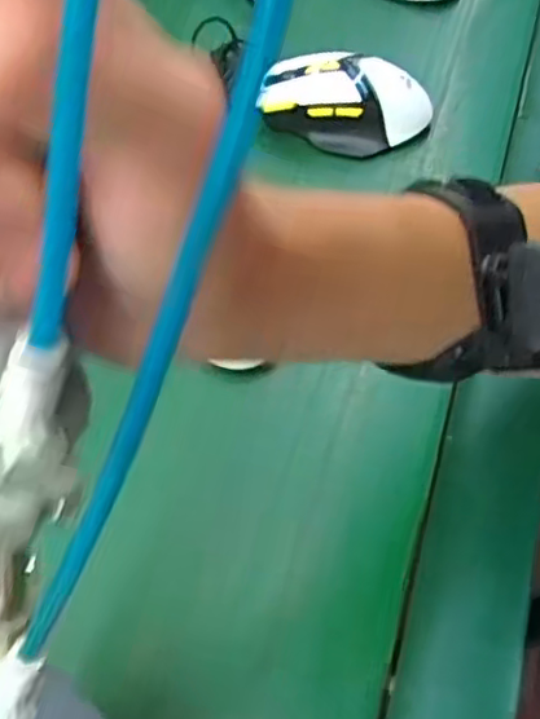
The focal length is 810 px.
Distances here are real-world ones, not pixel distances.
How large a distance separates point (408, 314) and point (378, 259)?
0.100 ft

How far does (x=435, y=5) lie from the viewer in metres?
0.612

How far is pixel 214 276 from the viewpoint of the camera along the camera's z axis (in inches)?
6.78

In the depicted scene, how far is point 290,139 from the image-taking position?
52.3 centimetres

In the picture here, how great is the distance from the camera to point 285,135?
0.522 metres

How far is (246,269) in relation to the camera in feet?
0.590

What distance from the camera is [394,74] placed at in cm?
51.7

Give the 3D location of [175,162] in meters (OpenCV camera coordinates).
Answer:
(-0.015, -0.032, 0.129)

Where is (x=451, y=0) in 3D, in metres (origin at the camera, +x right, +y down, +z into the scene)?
(0.144, -0.286, 0.611)

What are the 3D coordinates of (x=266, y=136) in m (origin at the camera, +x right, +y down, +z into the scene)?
(-0.002, -0.147, 0.518)

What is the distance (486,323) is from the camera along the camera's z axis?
260 millimetres

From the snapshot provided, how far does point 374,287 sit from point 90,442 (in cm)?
8.7

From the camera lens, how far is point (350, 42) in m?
0.637

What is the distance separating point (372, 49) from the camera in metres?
0.631
